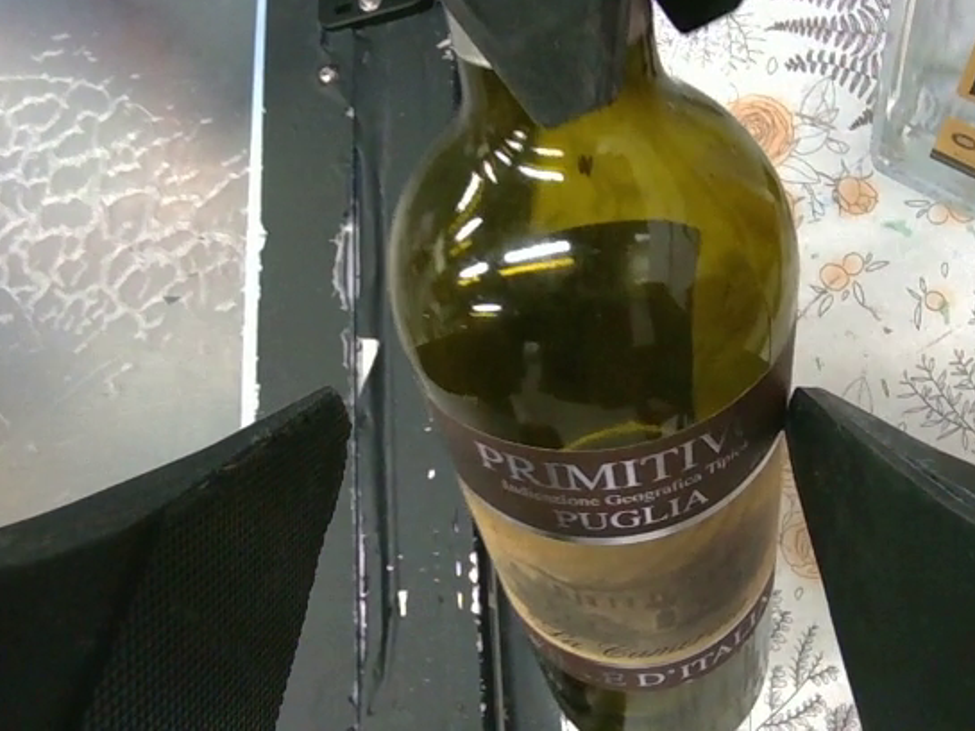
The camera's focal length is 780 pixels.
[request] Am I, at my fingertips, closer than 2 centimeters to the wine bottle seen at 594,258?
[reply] Nope
